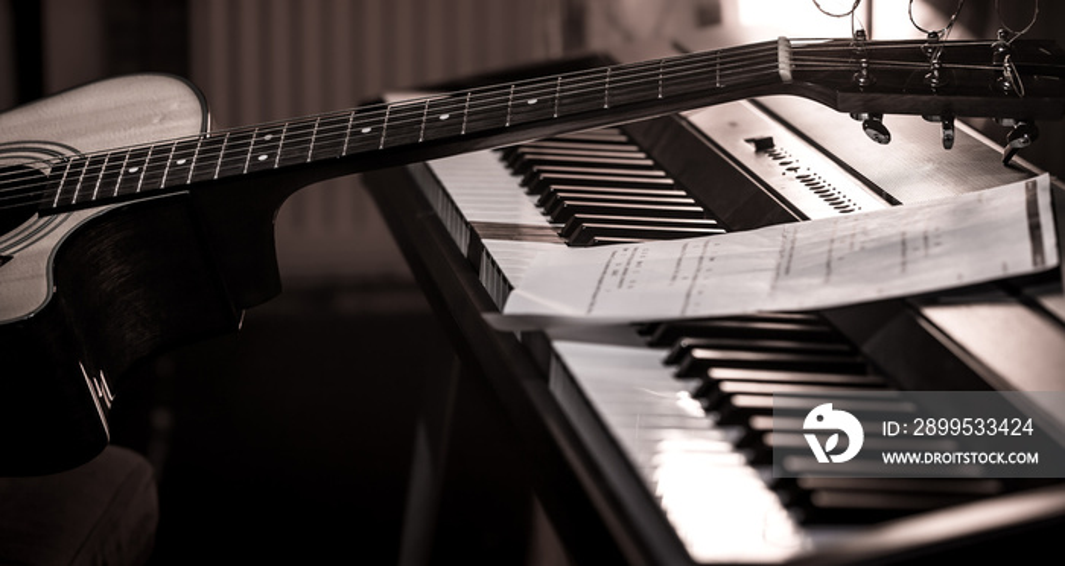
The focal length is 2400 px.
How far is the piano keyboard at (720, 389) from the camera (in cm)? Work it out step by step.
Endpoints: (432, 297), (1064, 297)
True span ≈ 32.4 cm
Span in the image = 1064 − 432 = 632 px
Depth = focal length × true span ÷ span in the image = 2400 × 32.4 ÷ 632 = 123.0 cm
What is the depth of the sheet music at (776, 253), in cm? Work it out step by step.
Endpoints: (485, 317), (1058, 235)
True span ≈ 30.3 cm
Span in the image = √((1058 − 485)² + (317 − 235)²) = 579 px
Depth = focal length × true span ÷ span in the image = 2400 × 30.3 ÷ 579 = 125.6 cm
